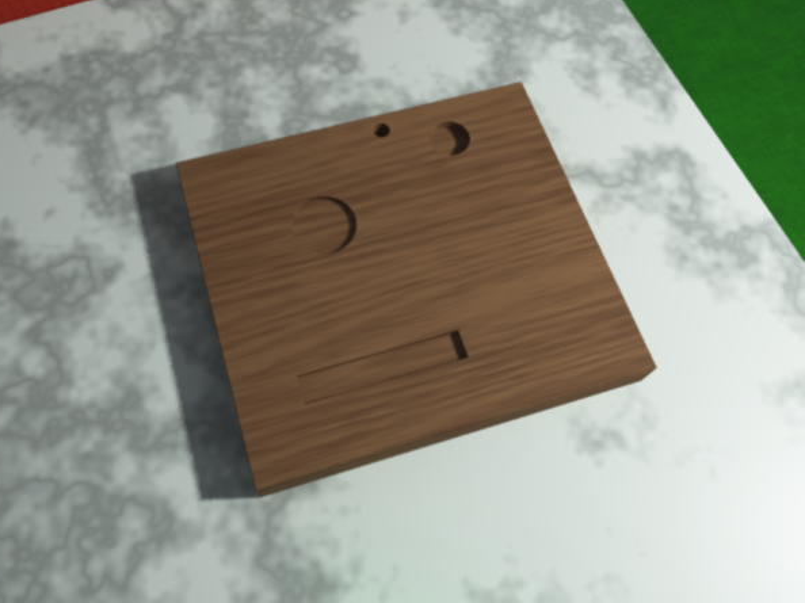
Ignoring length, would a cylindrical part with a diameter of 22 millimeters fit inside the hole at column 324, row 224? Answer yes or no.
yes
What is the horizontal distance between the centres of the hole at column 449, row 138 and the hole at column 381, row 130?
40 millimeters
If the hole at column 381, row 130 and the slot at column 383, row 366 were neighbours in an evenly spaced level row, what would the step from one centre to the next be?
142 millimeters
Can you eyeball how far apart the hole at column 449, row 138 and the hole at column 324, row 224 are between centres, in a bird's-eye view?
92 millimeters
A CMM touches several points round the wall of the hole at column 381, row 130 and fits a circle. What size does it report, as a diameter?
10 millimeters
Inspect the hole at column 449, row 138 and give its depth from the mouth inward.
7 millimeters
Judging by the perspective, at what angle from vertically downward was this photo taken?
23°
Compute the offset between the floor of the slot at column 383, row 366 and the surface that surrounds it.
4 millimeters
